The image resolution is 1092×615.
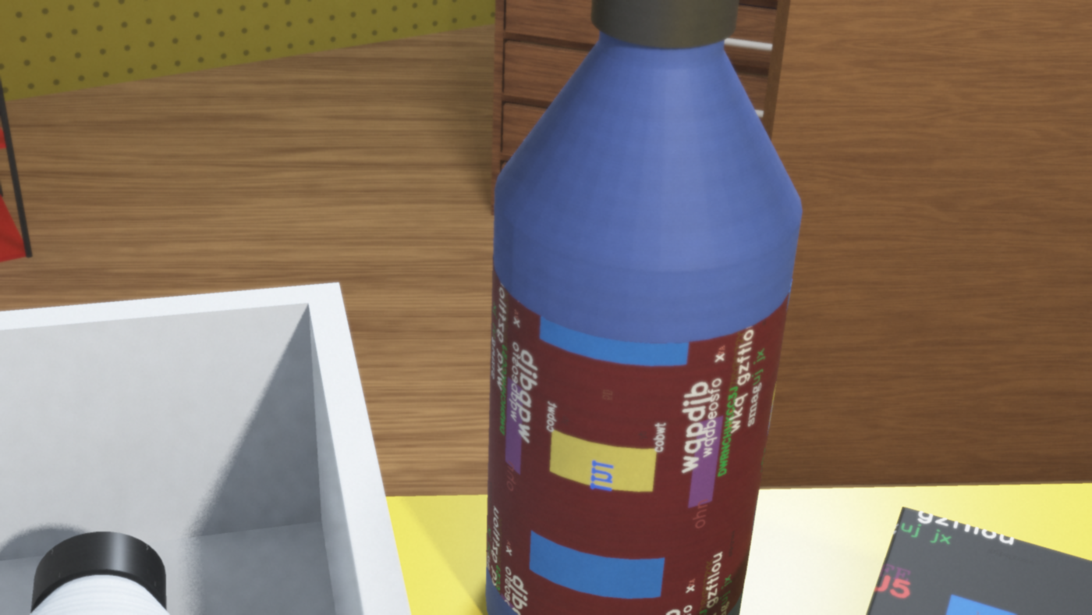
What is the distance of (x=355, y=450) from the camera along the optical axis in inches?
11.80

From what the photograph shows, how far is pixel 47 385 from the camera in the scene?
0.345 m

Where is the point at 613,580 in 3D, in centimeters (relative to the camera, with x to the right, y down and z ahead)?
(1.6, 6.4, 32.3)

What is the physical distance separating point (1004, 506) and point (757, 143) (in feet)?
0.582

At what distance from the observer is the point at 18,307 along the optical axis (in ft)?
6.741

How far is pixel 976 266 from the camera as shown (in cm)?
161.0

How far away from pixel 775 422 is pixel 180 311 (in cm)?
142.2

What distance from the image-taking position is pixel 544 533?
323 millimetres

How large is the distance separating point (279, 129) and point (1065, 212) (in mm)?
1526

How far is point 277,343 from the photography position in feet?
1.162

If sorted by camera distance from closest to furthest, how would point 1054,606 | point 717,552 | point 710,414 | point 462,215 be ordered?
point 1054,606 → point 710,414 → point 717,552 → point 462,215

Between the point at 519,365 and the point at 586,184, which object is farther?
the point at 519,365

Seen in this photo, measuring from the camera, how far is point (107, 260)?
2180 millimetres

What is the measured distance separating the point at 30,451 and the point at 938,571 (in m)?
0.224

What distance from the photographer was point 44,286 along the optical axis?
6.909 ft

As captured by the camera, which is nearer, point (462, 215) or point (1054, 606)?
point (1054, 606)

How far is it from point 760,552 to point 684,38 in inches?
6.74

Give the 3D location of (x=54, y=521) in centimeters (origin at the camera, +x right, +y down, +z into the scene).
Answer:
(-13.0, 5.7, 36.7)

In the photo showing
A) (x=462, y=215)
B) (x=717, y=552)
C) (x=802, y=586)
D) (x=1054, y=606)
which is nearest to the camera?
(x=1054, y=606)

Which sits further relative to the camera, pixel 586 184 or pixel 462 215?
pixel 462 215

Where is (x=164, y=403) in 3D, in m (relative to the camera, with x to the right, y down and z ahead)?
(-0.098, 0.025, 0.356)

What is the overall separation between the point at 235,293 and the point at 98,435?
0.051 meters

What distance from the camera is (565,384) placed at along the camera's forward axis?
0.299 m
